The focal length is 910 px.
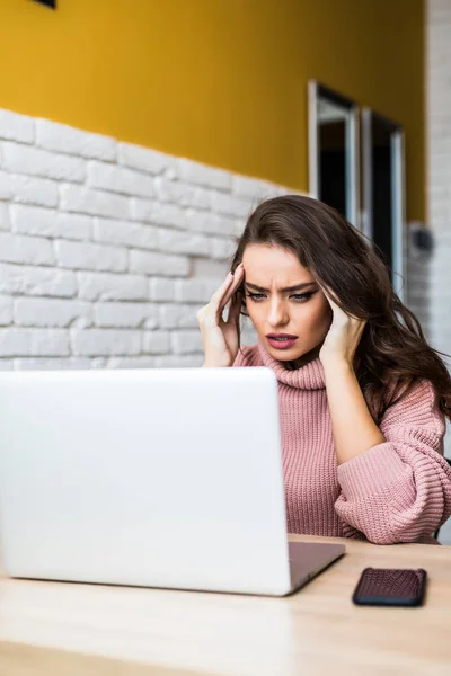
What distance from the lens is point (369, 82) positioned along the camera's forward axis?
4207mm

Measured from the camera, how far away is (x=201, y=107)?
3.01 metres

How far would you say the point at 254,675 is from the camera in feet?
2.81

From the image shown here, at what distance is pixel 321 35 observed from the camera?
3.83m

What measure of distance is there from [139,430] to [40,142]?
1.43 meters

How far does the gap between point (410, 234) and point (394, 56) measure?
0.89 meters

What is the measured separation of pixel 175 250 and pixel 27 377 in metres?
1.73

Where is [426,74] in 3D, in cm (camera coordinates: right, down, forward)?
(108, -141, 488)

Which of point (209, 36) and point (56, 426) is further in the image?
point (209, 36)

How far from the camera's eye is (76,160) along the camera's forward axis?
2.45m

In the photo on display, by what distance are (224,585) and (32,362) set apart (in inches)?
52.1

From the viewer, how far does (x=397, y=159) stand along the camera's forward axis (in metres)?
4.53

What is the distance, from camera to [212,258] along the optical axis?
3037 millimetres

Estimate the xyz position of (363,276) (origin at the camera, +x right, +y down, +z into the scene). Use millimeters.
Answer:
(274, -122, 1808)

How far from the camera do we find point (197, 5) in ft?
9.91

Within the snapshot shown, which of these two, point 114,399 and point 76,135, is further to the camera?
point 76,135

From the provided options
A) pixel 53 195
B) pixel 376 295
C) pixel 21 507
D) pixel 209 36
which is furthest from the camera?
pixel 209 36

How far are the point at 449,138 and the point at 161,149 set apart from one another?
2.51 metres

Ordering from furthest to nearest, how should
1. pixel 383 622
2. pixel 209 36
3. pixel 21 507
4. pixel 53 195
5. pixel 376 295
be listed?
pixel 209 36
pixel 53 195
pixel 376 295
pixel 21 507
pixel 383 622

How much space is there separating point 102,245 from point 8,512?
1.44 metres

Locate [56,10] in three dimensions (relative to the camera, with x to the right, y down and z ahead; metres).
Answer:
(-0.44, -0.86, 2.40)

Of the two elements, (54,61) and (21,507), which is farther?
(54,61)

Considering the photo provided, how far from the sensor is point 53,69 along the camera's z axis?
2.39 meters
